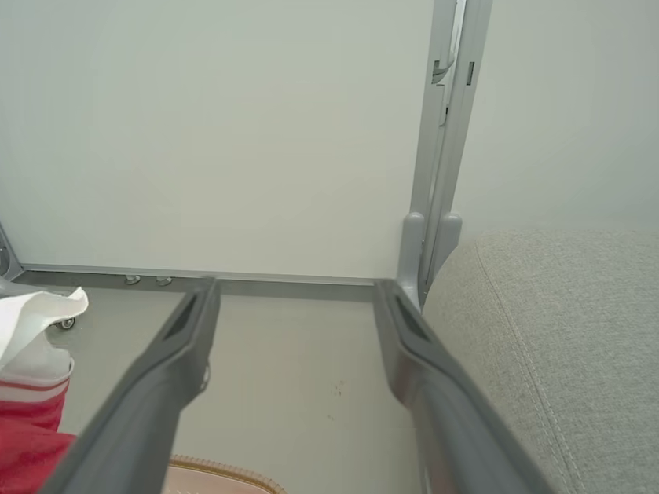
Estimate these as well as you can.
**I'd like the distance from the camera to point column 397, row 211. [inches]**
30.5 in

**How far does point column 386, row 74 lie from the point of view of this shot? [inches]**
25.9 in

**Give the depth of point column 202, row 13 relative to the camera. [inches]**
24.3 in

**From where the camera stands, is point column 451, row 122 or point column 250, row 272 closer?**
Point column 451, row 122

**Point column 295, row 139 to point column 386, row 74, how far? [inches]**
7.3 in

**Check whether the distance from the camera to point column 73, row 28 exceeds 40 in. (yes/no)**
No

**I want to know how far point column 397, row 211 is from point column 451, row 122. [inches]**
7.2 in

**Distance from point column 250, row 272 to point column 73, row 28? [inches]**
22.4 in

